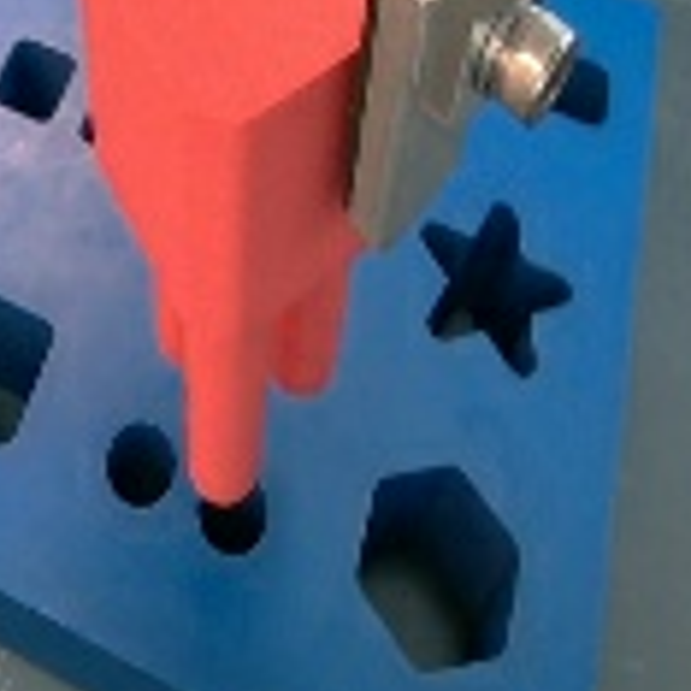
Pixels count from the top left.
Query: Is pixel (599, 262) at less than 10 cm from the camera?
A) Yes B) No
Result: B)
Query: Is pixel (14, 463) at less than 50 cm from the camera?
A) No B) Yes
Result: B)
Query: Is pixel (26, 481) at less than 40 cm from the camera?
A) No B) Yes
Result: B)
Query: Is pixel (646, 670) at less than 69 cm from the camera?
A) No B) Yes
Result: B)
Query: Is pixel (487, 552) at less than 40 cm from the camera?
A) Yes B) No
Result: A)
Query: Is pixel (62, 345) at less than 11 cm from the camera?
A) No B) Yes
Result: A)
